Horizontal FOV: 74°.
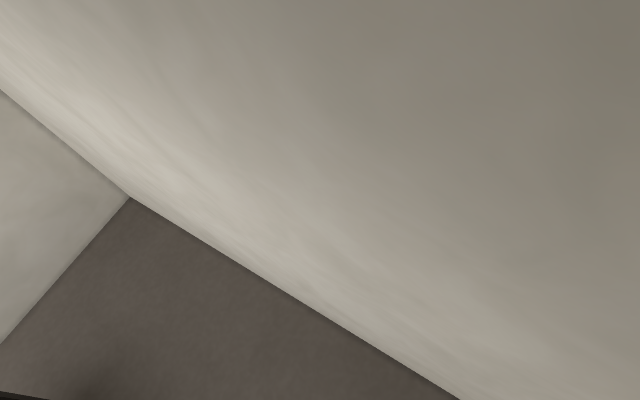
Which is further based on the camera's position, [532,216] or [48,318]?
[48,318]

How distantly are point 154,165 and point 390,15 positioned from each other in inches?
58.89

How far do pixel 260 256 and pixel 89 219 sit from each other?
2024 millimetres

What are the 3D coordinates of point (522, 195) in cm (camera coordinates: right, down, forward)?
(22.7, -0.5, 47.9)

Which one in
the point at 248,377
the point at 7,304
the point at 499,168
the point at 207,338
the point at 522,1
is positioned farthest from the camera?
the point at 7,304

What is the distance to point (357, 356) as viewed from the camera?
7.947 ft

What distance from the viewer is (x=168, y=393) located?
2.62m

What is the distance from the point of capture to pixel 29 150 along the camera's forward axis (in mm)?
2856

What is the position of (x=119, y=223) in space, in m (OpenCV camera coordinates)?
(-1.632, 0.191, 3.484)

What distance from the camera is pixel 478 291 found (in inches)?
31.39

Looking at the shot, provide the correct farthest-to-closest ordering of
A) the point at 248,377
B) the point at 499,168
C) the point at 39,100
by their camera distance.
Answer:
1. the point at 248,377
2. the point at 39,100
3. the point at 499,168

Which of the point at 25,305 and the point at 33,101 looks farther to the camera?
the point at 25,305

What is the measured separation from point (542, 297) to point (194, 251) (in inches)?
109.31

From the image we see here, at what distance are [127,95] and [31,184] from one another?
2.40 metres

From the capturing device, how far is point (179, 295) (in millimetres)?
2963

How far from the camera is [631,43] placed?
279mm

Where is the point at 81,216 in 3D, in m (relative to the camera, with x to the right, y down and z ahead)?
(-1.853, 0.128, 3.325)

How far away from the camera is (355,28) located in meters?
0.41

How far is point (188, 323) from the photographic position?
2830 mm

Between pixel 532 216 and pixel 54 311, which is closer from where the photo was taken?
pixel 532 216

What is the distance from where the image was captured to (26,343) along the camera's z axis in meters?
3.11

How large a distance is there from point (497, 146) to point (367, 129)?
0.17 m

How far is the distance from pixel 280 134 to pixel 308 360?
2046 millimetres
